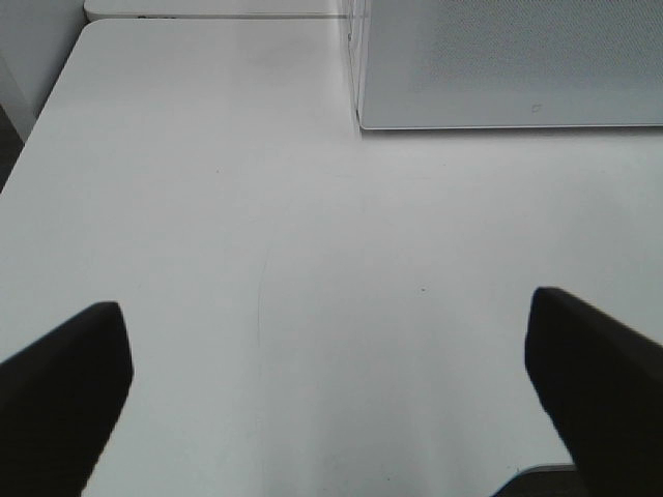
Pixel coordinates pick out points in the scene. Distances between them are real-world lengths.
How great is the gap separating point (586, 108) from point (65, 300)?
20.44 inches

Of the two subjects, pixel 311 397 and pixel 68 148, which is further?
pixel 68 148

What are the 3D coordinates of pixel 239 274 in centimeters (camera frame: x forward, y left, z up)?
(43.1, 7.6, -4.1)

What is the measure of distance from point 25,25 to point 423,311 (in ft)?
1.739

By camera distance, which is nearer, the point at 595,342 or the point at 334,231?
the point at 595,342

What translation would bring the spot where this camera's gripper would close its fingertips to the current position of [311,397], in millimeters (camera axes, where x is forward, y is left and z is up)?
(243, 13, -90)

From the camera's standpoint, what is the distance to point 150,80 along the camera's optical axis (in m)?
0.607

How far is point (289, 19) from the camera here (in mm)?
700

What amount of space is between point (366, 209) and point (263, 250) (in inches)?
4.10

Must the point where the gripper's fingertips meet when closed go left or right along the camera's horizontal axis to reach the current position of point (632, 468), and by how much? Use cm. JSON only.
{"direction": "right", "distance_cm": 5.2}

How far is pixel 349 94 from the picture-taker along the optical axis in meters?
0.593

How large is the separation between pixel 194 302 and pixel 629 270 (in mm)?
365

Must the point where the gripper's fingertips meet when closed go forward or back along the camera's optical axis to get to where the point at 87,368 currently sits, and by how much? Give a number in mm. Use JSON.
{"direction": "back", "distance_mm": 20}

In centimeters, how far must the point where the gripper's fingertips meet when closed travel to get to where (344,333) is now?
28.1

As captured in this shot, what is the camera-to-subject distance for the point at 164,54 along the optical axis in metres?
0.641

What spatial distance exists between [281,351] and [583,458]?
30.0 cm

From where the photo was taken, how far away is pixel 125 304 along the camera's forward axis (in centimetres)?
41.1

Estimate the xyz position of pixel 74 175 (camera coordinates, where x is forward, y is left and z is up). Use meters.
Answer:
(0.504, 0.250, 0.049)

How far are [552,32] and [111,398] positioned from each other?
476 millimetres

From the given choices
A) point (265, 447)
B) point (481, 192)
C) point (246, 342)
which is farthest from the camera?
point (481, 192)

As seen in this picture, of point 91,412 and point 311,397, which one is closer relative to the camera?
point 91,412

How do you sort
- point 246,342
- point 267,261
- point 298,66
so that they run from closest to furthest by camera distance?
point 246,342 < point 267,261 < point 298,66

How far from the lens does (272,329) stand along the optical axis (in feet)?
1.306

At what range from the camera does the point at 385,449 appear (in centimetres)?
34.2

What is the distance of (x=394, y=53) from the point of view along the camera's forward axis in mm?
461

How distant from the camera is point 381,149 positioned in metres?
0.533

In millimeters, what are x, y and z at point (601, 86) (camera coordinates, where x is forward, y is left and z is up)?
(507, -267, 137)
